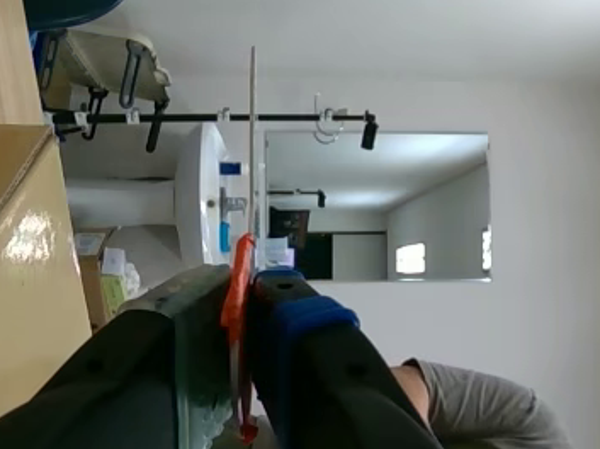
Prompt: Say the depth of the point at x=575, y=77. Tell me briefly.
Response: About 2.58 metres from the camera.

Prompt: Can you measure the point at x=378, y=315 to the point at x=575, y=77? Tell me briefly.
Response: Around 1.19 metres.

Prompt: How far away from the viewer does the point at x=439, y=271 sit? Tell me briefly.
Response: Approximately 2.97 metres.

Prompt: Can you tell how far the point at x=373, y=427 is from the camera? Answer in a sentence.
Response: The camera is 0.08 metres from the point at x=373, y=427.

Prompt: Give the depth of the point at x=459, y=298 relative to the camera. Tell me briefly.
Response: Maybe 2.59 metres.

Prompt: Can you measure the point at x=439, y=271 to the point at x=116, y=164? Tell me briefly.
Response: ~1.47 metres

